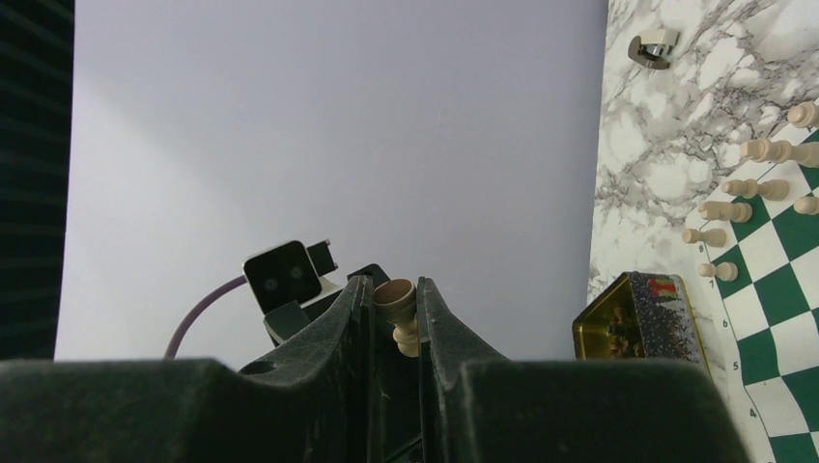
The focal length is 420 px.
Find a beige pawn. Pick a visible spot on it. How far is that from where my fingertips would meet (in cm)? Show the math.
Where the fingertips would meet: at (397, 287), depth ≈ 14.9 cm
Beige pawn: at (712, 236), depth ≈ 37.4 cm
Forward = object depth - fingertip depth = 37.4 - 14.9 = 22.5 cm
Right of the fingertips ≈ 27.6 cm
Down from the fingertips ≈ -1.6 cm
Distance = sqrt(forward^2 + right^2 + down^2) = sqrt(22.5^2 + 27.6^2 + (-1.6)^2) = 35.6 cm
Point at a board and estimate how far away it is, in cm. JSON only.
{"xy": [763, 304], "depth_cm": 32.5}
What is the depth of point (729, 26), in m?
0.388
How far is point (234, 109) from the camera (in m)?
0.739
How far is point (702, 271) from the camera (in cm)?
35.8
